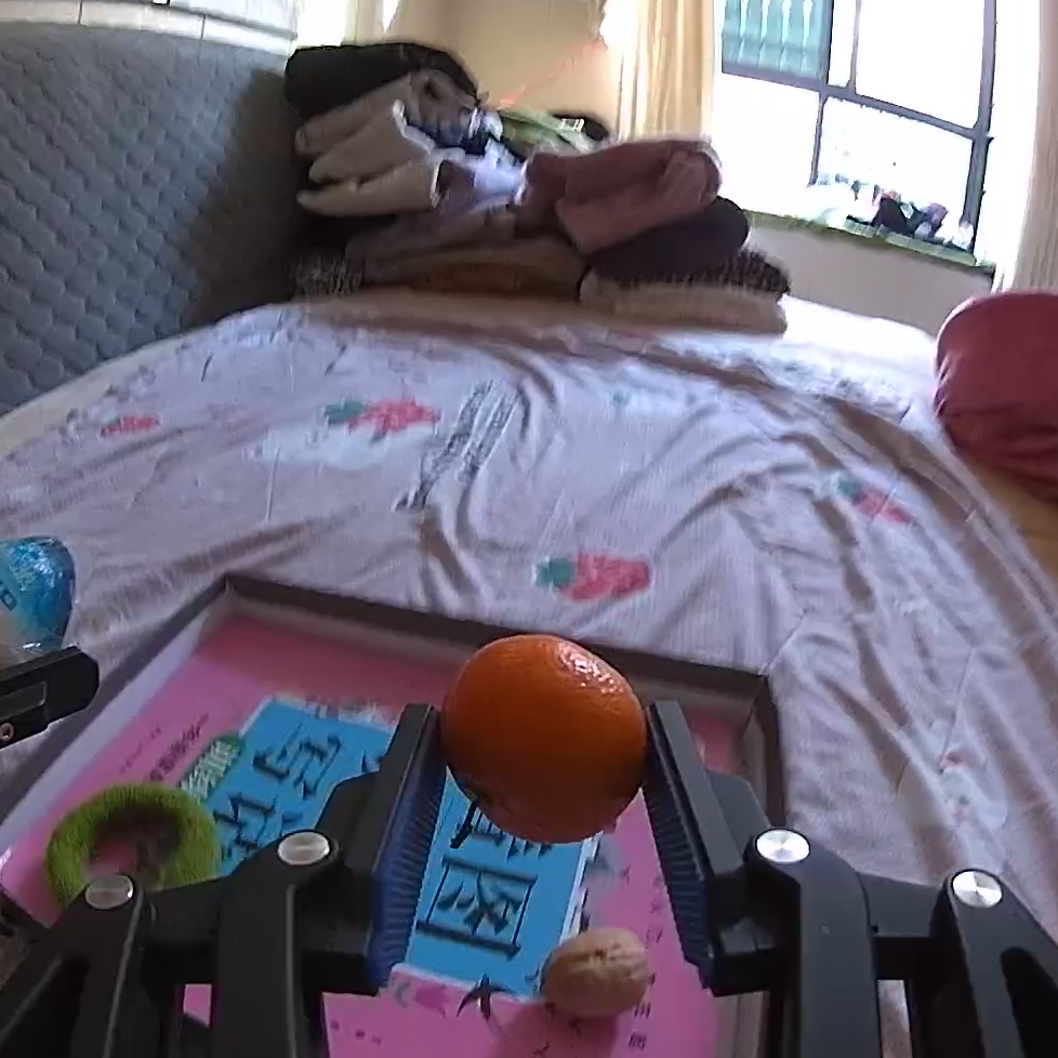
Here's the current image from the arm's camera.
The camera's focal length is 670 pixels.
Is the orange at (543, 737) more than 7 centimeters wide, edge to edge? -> No
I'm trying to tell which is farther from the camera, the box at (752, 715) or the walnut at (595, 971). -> The box
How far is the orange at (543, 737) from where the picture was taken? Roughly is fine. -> 10 centimeters
